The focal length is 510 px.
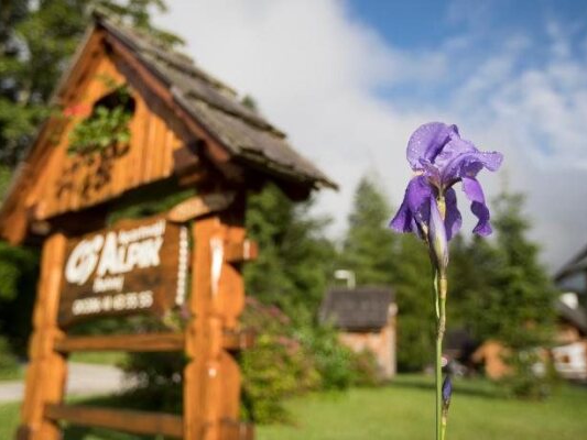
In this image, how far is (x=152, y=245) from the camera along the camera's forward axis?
485cm

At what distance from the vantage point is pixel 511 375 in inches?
621

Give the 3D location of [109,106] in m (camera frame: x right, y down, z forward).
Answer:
(-2.41, -1.49, 6.67)

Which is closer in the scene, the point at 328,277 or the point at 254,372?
the point at 254,372

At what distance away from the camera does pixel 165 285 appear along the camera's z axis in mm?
4572

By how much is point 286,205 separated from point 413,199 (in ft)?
98.8

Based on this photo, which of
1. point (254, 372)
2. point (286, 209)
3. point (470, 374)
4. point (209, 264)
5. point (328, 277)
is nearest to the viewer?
point (209, 264)

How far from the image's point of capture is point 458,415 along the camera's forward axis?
11.0 m

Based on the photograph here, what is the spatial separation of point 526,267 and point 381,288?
15.2 metres

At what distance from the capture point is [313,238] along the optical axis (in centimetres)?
3258

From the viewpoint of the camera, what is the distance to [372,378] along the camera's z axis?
1752 cm

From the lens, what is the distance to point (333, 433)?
7906 mm

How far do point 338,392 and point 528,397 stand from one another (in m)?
5.85

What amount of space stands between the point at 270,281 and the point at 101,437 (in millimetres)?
21853

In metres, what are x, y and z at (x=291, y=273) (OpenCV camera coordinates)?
(-0.14, 3.29, 31.69)

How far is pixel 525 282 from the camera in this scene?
16485 millimetres

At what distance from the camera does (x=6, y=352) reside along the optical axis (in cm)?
1726

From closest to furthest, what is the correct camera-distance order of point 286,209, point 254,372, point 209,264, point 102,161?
point 209,264 → point 102,161 → point 254,372 → point 286,209

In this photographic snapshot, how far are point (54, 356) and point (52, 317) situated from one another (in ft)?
1.53

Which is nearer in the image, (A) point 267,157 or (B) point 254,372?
(A) point 267,157

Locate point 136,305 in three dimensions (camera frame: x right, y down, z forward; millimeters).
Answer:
(-1493, 809, 4840)

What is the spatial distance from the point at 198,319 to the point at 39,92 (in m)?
21.2

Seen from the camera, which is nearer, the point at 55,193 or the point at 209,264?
the point at 209,264
